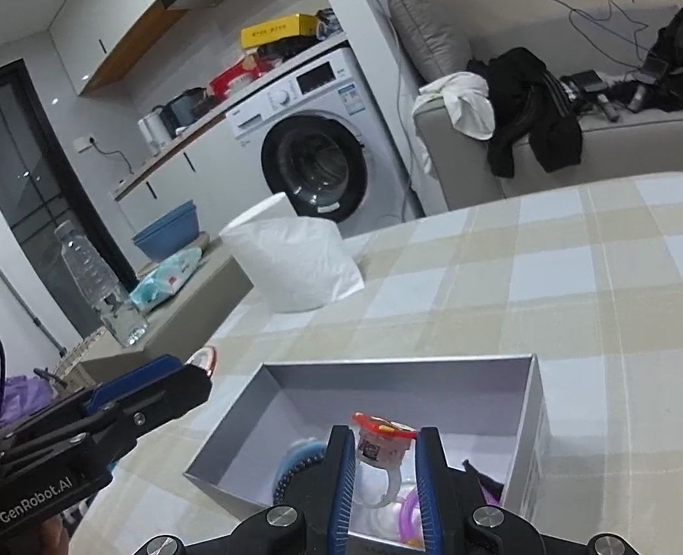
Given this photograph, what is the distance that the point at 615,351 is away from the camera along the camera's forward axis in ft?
0.678

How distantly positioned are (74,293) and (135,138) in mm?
1101

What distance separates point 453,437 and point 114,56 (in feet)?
8.545

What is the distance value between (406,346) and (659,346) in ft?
0.638

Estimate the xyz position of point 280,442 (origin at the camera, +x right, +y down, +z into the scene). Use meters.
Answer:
(-0.045, 0.115, 0.264)

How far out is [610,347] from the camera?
212mm

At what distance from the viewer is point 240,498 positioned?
0.167m

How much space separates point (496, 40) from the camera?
1.342 m

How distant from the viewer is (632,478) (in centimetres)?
13.5

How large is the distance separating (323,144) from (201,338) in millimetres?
1114

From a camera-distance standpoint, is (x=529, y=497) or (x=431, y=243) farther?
(x=431, y=243)

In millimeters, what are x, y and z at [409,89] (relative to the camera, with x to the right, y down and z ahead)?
(221, -680, 1301)

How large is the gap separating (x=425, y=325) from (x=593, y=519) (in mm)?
214

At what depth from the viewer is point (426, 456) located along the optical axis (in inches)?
3.68

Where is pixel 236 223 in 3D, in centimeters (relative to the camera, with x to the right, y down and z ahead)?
(-13.1, -6.9, 48.5)

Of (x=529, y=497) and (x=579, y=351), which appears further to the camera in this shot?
(x=579, y=351)

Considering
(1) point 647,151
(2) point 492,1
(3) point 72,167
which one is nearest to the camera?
(1) point 647,151

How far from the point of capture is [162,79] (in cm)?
218.6

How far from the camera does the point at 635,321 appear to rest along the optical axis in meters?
0.217

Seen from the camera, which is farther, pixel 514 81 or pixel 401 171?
pixel 401 171

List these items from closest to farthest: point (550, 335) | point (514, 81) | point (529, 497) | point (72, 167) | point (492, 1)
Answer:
point (529, 497), point (550, 335), point (514, 81), point (492, 1), point (72, 167)

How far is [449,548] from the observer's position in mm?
62

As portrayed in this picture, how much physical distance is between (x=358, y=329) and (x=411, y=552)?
10.47 inches
